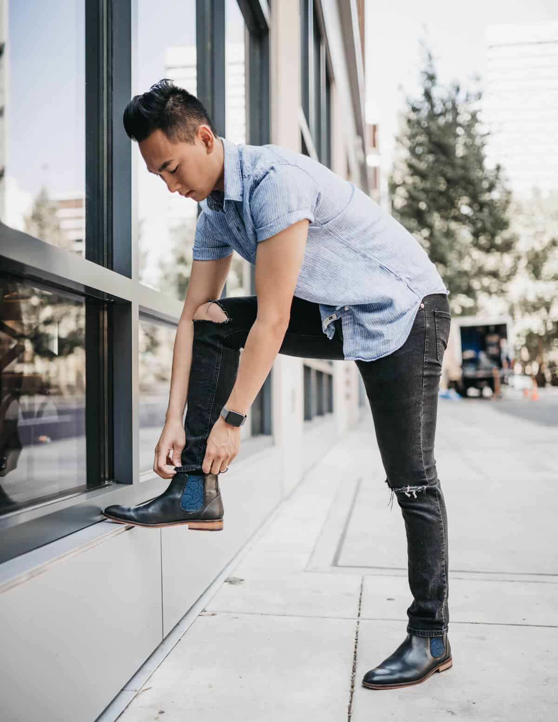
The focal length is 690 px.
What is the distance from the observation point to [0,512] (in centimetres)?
154

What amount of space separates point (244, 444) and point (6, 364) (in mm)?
2539

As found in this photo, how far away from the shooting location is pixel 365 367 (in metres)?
1.92

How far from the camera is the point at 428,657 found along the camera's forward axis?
1.92 meters

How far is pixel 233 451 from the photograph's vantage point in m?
1.83

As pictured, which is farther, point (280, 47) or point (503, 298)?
point (503, 298)

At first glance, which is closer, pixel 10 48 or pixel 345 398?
pixel 10 48

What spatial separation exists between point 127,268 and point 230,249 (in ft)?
1.15

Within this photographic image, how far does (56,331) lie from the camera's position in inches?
76.5

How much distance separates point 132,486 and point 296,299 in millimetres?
791

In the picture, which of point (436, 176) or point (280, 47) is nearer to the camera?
point (280, 47)

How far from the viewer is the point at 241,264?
495 centimetres

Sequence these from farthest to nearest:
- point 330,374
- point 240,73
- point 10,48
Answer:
1. point 330,374
2. point 240,73
3. point 10,48

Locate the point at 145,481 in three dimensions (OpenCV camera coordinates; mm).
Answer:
(-454, 410, 2340)

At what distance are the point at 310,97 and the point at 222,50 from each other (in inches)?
135

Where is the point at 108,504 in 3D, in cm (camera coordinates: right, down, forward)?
(-50, 42, 199)

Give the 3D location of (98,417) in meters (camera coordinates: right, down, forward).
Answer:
(-0.56, 0.17, 2.12)

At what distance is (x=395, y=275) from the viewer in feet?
6.16

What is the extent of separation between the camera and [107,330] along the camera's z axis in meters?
2.16

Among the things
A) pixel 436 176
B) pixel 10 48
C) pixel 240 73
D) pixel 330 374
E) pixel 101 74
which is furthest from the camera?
pixel 436 176

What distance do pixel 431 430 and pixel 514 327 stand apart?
115ft

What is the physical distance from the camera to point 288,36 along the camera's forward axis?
5145 mm

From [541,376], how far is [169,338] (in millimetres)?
36954
